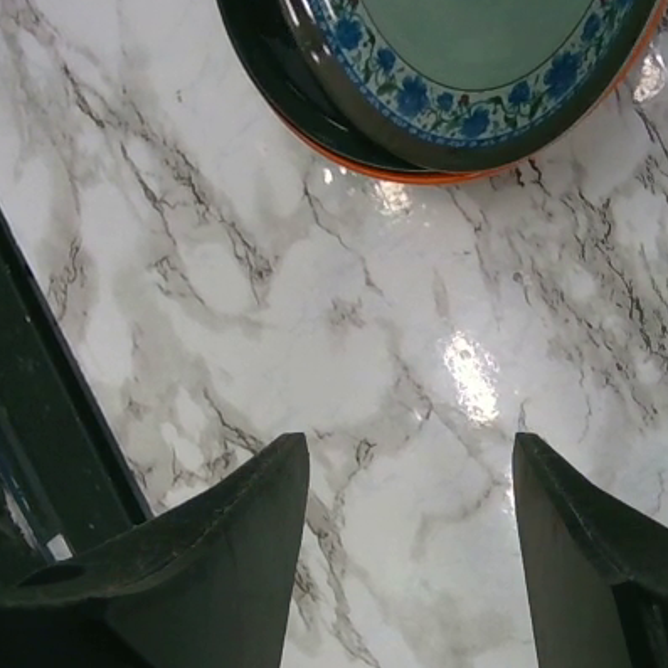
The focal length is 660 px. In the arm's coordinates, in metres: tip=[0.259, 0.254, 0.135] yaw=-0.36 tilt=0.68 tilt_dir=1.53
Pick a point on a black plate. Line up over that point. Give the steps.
Black plate: pixel (259, 34)
Spot straight below the gripper: (492, 342)
Offset right in the image ≈ -0.074 m
Offset up in the image ≈ 0.110 m
Image right, in the arm's axes = (cos(yaw), sin(yaw)) = (cos(-0.36), sin(-0.36)) = (0.936, -0.352)
Image up, in the arm's axes = (-sin(yaw), cos(yaw)) = (0.352, 0.936)
Move = offset right * image right + offset up * image up = -0.074 * (0.936, -0.352) + 0.110 * (0.352, 0.936) = (-0.031, 0.129) m
Target = tip + move = (0.259, 0.254) + (-0.031, 0.129) = (0.228, 0.383) m
Length of the move = sqrt((-0.031)^2 + 0.129^2) = 0.133 m
Lined up already (within 0.02 m)? 0.133 >= 0.02, so no
